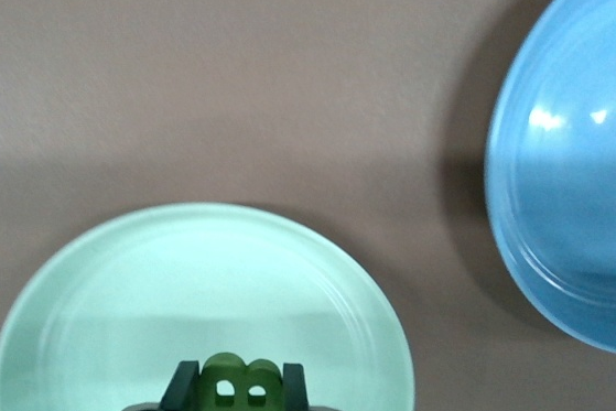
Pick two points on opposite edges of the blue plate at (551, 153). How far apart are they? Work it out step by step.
True span ≈ 13.5 cm
Opposite edges: (550, 6), (550, 320)
Apparent span = 320 − 6 = 314 px
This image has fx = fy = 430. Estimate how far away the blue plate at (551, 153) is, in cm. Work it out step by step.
Depth = focal length × true span / apparent span = 430 × 13.5 / 314 = 18.5 cm
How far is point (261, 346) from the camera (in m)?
0.217
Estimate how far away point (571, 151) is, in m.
0.198
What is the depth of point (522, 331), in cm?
23.0
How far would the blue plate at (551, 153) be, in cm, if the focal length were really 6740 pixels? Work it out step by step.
Depth = focal length × true span / apparent span = 6740 × 13.5 / 314 = 289.8 cm
